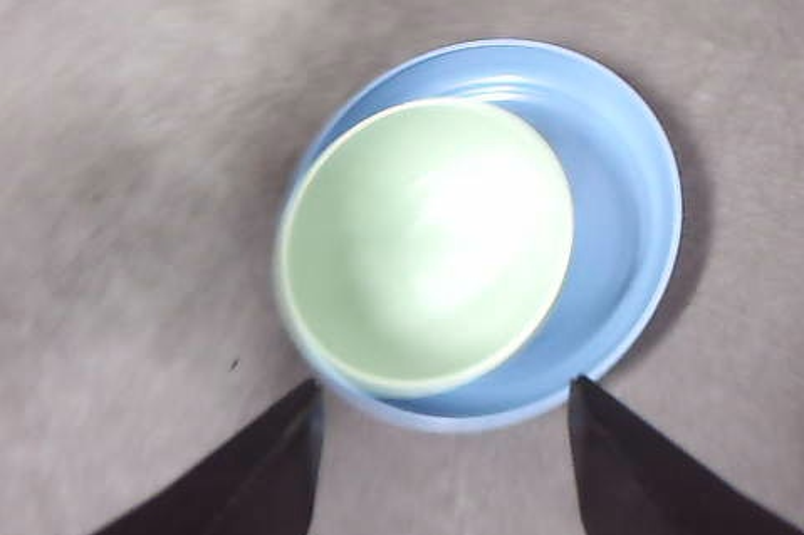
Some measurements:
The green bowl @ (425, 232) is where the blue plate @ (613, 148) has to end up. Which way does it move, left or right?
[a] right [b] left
b
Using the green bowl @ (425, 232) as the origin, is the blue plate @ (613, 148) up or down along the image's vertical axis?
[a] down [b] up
b
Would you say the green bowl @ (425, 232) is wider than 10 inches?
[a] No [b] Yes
a
